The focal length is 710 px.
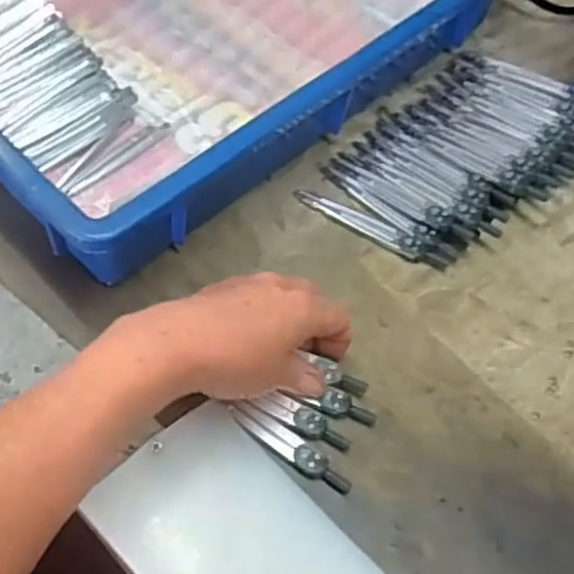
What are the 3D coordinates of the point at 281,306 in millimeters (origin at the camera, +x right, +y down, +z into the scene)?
(-3, 10, 357)

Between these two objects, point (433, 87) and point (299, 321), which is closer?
point (299, 321)

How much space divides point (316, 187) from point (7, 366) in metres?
0.239

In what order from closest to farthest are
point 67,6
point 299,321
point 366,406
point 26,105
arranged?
1. point 299,321
2. point 366,406
3. point 26,105
4. point 67,6

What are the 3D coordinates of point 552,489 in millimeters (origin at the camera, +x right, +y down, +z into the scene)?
(146, 113, 406)

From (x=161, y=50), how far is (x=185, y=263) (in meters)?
0.185

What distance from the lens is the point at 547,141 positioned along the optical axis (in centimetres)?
51.2

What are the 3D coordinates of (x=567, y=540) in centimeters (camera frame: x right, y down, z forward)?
(14.9, 13.6, 39.0)

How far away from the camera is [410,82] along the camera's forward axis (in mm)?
575

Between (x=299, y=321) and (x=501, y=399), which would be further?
(x=501, y=399)

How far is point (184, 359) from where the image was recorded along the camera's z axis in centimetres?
31.8

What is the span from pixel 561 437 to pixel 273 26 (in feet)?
1.214

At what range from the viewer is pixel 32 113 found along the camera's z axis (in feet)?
1.528

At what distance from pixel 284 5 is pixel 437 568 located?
439 mm

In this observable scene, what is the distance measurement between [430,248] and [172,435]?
0.211 meters

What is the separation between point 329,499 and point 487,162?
259mm

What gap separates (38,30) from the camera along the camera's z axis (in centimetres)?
46.8

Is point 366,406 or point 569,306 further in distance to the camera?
point 569,306

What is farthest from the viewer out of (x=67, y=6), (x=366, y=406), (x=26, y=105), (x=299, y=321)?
(x=67, y=6)

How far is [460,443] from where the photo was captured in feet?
1.354

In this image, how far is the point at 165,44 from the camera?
542 millimetres

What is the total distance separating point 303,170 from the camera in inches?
20.14

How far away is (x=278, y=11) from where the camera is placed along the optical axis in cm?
58.3
